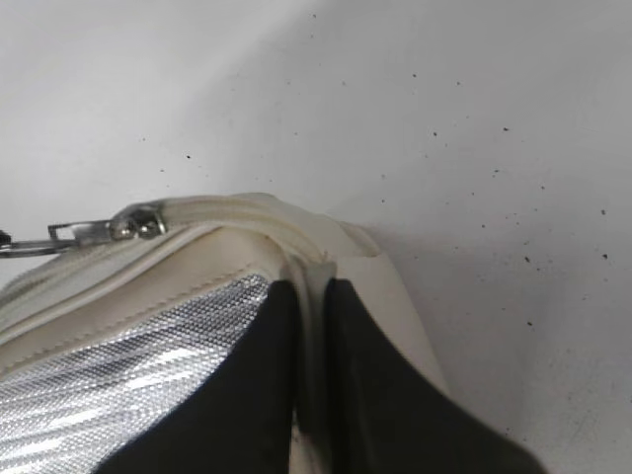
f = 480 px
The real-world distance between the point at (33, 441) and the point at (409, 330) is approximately 14.0 centimeters.
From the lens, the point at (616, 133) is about 17.4 centimeters away.
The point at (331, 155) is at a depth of 20.5 centimeters.
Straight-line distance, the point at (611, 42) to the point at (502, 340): 11.5 centimeters.
